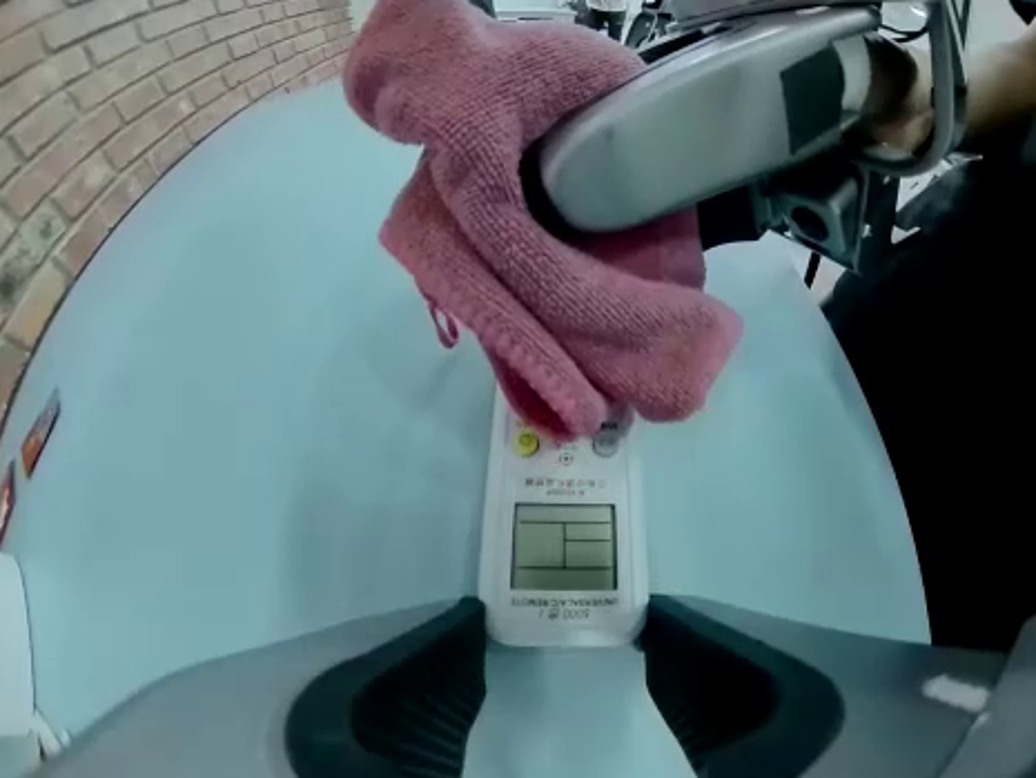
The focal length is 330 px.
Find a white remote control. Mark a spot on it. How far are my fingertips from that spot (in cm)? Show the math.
Where the fingertips would meet: pixel (586, 587), depth ≈ 11.0 cm
White remote control: pixel (564, 524), depth ≈ 7.5 cm
Ahead = object depth − fingertip depth = 7.5 − 11.0 = -3.5 cm
Right of the fingertips ≈ -0.8 cm
Down from the fingertips ≈ -3.2 cm
Total distance = √(ahead² + right² + down²) = √((-3.5)² + (-0.8)² + (-3.2)²) = 4.8 cm
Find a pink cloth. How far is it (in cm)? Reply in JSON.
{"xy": [589, 331], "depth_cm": 9.6}
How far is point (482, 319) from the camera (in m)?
0.09
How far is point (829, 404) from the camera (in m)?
0.15
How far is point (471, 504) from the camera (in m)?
0.11
